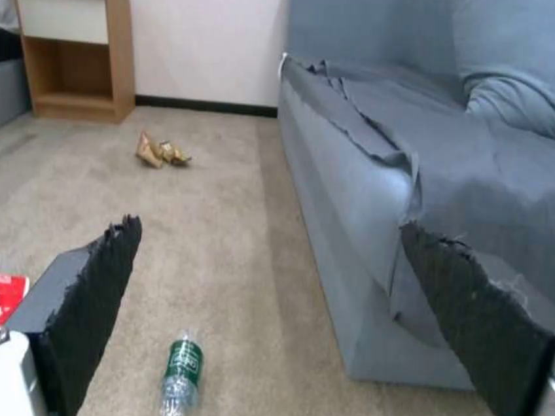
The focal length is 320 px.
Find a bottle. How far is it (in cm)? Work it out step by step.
Pixel: (183, 371)
Edges: (162, 380), (198, 385)
Apparent size = sqrt((198 - 162)**2 + (385 - 380)**2) = 36 px
True size ~ 5.5 cm
Distance = focal length * true size / apparent size = 320 * 5.5 / 36 = 48.9 cm
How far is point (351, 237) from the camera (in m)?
0.53
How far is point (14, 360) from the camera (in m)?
0.06
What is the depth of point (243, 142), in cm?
153.6
